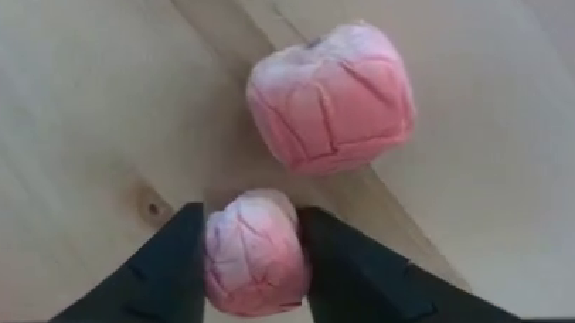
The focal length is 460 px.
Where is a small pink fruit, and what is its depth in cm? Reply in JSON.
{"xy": [330, 104], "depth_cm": 8.6}
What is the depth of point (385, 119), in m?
0.086
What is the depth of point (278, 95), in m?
0.088
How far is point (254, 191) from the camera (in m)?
0.104
